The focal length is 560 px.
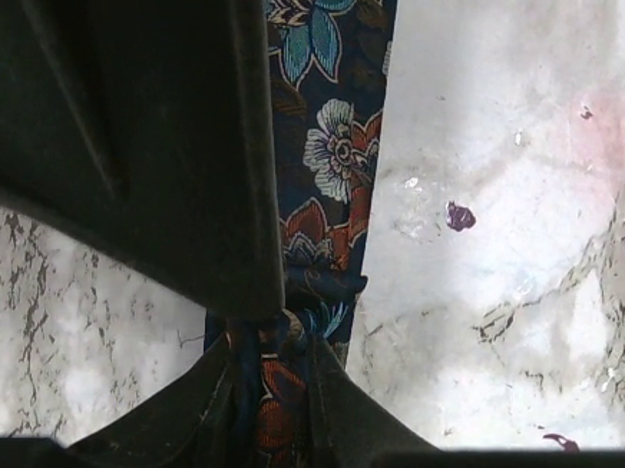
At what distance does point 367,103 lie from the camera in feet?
0.497

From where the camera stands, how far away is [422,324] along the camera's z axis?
160mm

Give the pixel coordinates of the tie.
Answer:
(331, 143)

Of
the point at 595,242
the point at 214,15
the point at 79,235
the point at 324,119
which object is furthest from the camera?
the point at 595,242

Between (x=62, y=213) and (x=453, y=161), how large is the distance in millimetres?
115

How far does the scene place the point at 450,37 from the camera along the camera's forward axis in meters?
0.165

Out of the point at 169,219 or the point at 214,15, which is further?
the point at 169,219

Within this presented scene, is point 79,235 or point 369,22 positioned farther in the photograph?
point 369,22

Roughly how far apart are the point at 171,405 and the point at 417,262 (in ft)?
0.301

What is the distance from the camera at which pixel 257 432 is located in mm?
118

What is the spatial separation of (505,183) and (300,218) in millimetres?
63

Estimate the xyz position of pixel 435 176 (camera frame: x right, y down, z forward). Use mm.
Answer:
(35, -16, 163)

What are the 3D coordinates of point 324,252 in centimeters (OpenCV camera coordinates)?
(0.3, 0.5, 14.6)

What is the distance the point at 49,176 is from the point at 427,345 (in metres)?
0.116

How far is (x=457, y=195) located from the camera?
164mm

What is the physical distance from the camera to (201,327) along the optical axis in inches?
6.00

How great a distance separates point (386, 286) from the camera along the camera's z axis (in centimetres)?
16.0

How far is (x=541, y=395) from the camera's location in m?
0.164
